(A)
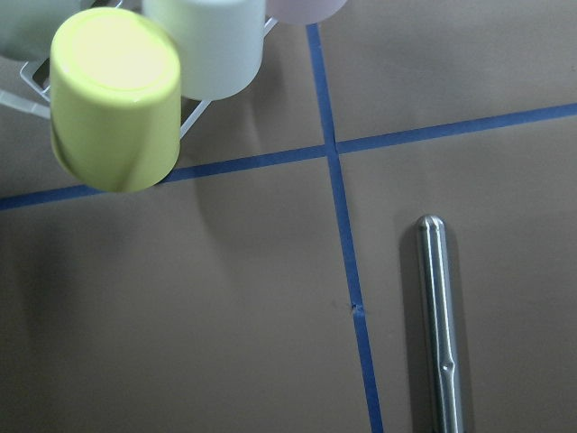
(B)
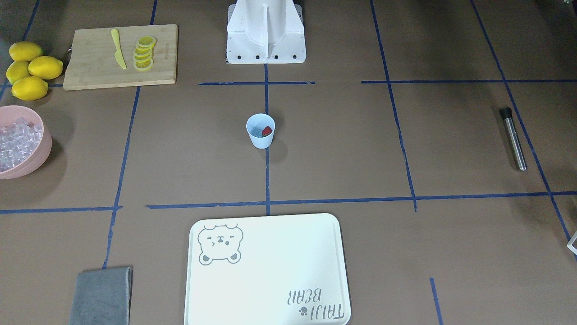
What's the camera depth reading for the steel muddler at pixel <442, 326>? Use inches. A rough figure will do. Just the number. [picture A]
13

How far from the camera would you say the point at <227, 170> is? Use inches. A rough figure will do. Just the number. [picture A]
14

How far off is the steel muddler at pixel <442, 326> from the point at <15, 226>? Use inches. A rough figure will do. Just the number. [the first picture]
14

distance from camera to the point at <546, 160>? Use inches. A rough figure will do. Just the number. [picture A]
13

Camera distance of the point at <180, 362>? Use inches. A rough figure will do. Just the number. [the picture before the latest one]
14

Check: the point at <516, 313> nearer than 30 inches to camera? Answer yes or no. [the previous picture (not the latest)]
Yes

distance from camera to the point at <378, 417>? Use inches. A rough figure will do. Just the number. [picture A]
14

